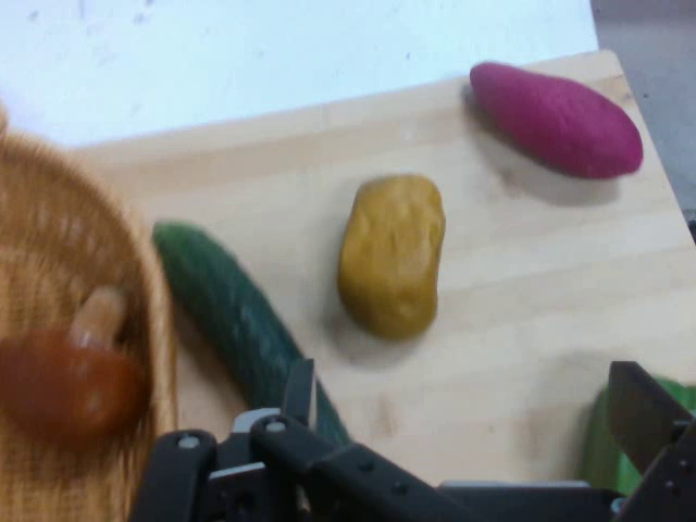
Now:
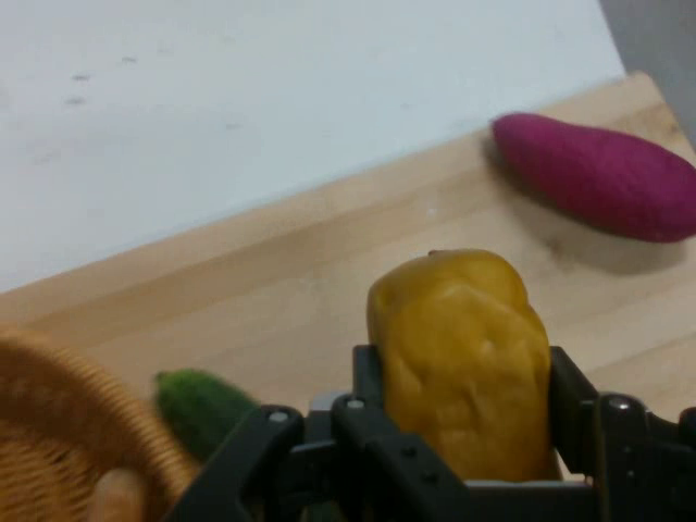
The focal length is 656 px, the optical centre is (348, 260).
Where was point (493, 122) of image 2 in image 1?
[471, 69]
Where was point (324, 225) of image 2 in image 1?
[317, 135]
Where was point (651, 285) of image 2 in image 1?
[583, 217]
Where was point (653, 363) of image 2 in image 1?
[572, 279]
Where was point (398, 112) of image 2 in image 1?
[399, 59]
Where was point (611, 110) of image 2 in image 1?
[577, 74]
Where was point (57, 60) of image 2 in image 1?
out of view
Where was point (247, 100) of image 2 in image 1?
[274, 34]
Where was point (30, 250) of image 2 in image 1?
[79, 126]
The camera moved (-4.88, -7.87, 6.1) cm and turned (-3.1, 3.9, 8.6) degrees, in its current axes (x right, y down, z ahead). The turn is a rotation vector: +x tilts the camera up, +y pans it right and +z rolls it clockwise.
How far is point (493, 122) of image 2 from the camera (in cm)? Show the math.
In image 1: (471, 69)
Lens distortion: small
Corrected for the turn = (471, 69) rotated by (3.1, -3.9, -8.6) degrees = (394, 19)
Parallax in y = 19 - 122 = -103 px
Pixels from centre = 19 - 260 = -241 px
Depth = (focal length * move down - pixels from centre * move ahead) / parallax = (656 * (-7.87) - (-241) * 6.1) / (-103) = (-5162.72 - (-1470.1)) / (-103) = -3692.62 / (-103) = 35.9 cm
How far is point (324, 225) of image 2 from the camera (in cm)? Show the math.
In image 1: (317, 135)
Lens distortion: small
Corrected for the turn = (317, 135) rotated by (3.1, -3.9, -8.6) degrees = (250, 107)
Parallax in y = 107 - 225 = -118 px
Pixels from centre = 107 - 260 = -153 px
Depth = (focal length * move down - pixels from centre * move ahead) / parallax = (656 * (-7.87) - (-153) * 6.1) / (-118) = (-5162.72 - (-933.3)) / (-118) = -4229.42 / (-118) = 35.8 cm
